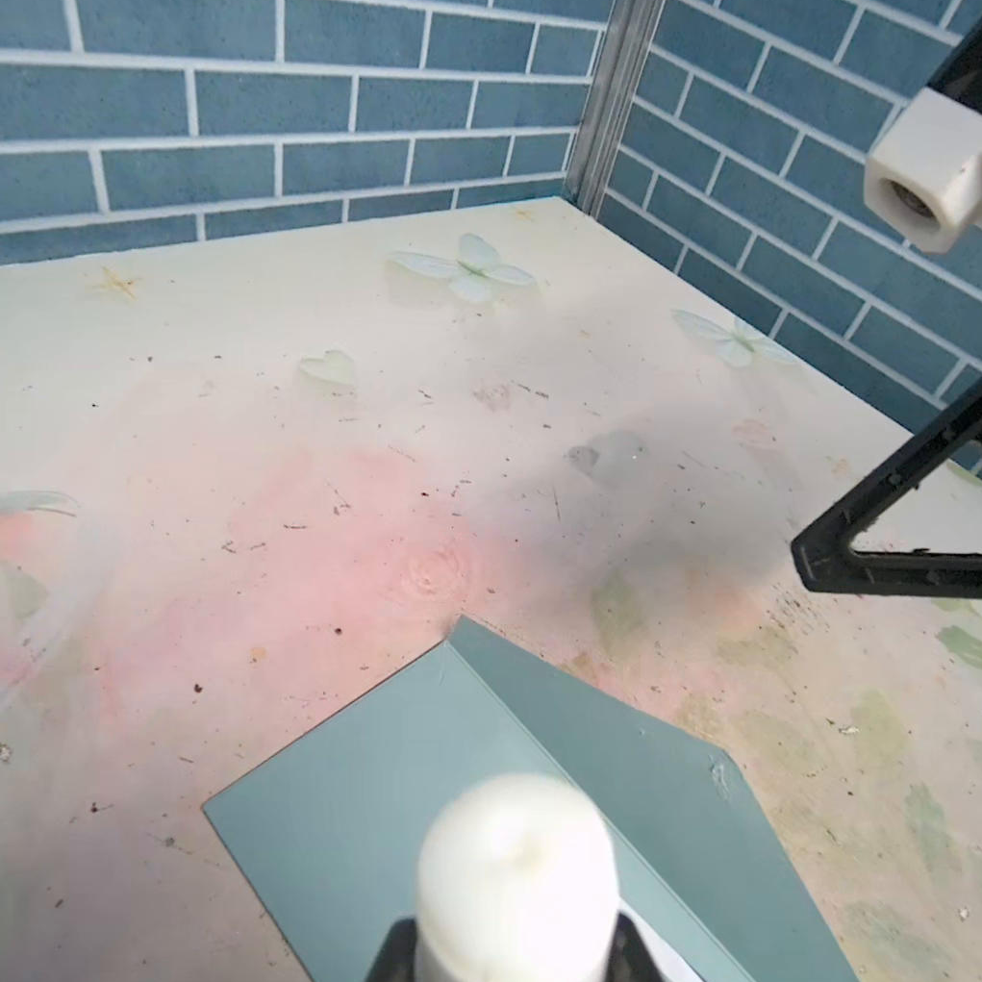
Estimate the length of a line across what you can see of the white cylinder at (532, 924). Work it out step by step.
Actual span ≈ 2.1 cm
Opposite edges: (418, 923), (614, 926)
Apparent span = √((614 − 418)² + (926 − 923)²) = 196 px
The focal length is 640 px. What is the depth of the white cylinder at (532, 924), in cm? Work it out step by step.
Depth = focal length × actual span / apparent span = 640 × 2.1 / 196 = 6.9 cm
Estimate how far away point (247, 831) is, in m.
0.219
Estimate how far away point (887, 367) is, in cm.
59.5
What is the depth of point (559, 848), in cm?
7.0
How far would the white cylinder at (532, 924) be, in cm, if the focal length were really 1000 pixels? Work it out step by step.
Depth = focal length × actual span / apparent span = 1000 × 2.1 / 196 = 10.7 cm
